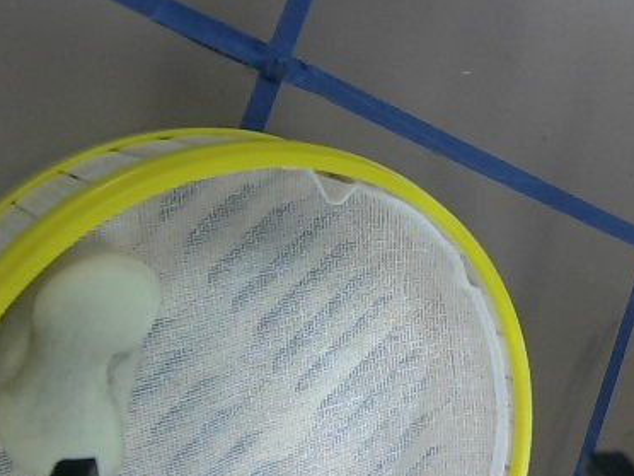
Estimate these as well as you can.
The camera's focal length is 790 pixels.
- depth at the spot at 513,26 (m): 0.364
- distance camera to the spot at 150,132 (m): 0.283
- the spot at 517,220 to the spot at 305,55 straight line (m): 0.138
